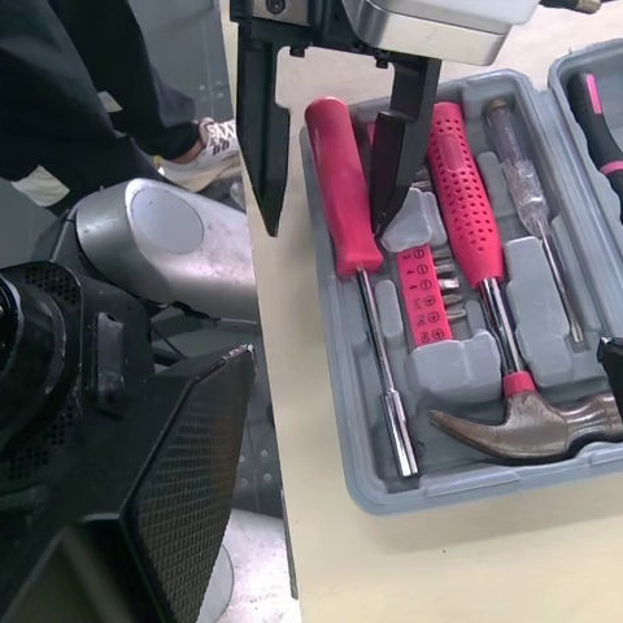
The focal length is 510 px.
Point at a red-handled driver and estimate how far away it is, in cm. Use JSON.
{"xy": [334, 149], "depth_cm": 23.7}
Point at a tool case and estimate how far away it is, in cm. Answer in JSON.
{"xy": [619, 282], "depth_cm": 21.1}
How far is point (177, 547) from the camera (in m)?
0.065
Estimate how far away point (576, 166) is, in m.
0.236
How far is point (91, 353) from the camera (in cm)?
27.2
